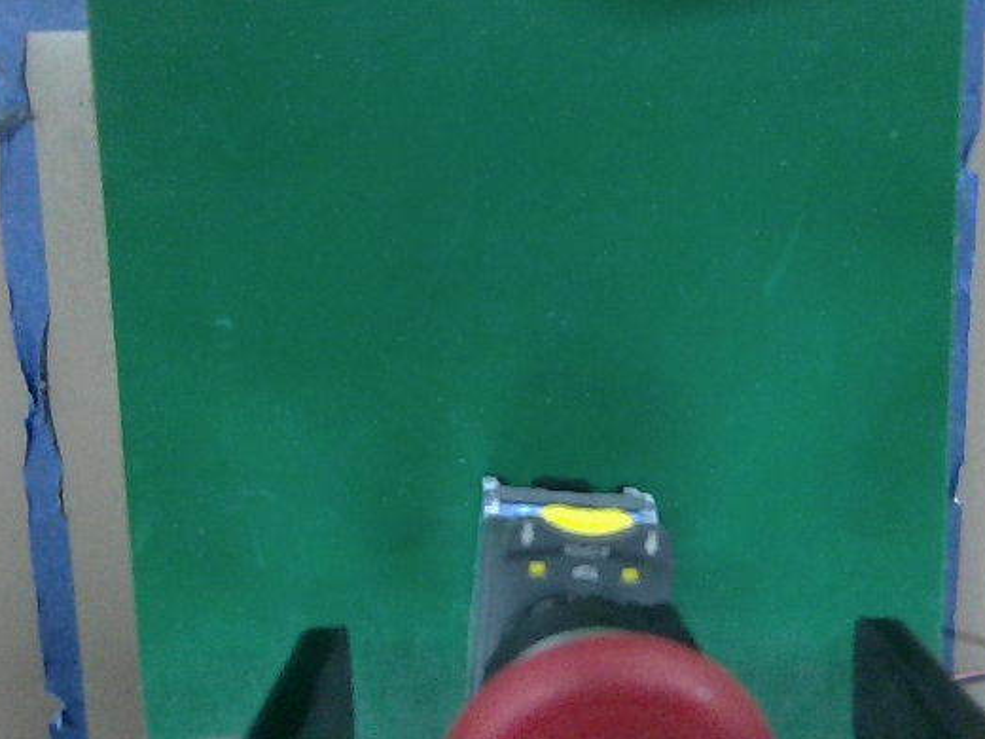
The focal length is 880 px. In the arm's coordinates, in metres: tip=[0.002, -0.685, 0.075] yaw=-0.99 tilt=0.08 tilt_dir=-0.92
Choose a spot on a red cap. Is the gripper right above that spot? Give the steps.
Red cap: at (601, 722)
Where the gripper would land: (598, 653)
Offset right in the picture ≈ -0.006 m
Offset up in the picture ≈ 0.009 m (measured in the arm's xy plane; from this camera angle, the point appears below the landing spot)
Picture right, in the arm's axes = (cos(yaw), sin(yaw)) = (cos(-0.99), sin(-0.99)) = (0.549, -0.836)
Picture up, in the arm's axes = (-sin(yaw), cos(yaw)) = (0.836, 0.549)
Move = offset right × picture right + offset up × picture up = -0.006 × (0.549, -0.836) + 0.009 × (0.836, 0.549) = (0.004, 0.010) m
Target = tip + move = (0.002, -0.685) + (0.004, 0.010) = (0.006, -0.675) m
Distance to move = √(0.004² + 0.010²) = 0.011 m
Lined up (within 0.02 m)? 0.011 < 0.02, so yes
